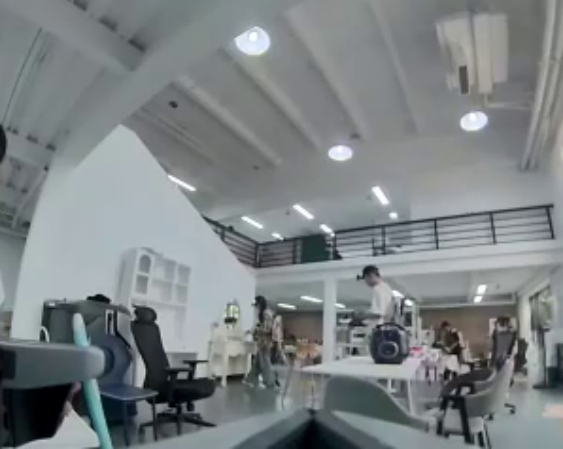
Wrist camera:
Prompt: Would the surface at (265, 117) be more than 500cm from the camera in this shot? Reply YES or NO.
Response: YES.

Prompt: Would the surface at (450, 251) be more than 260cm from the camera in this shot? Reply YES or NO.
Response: YES.

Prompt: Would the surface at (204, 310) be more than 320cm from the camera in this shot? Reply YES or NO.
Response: YES.

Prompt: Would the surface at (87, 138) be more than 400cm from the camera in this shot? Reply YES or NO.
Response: NO.

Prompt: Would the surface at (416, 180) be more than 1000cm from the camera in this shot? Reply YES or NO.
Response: NO.

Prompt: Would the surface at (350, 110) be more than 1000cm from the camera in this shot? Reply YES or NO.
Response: NO.

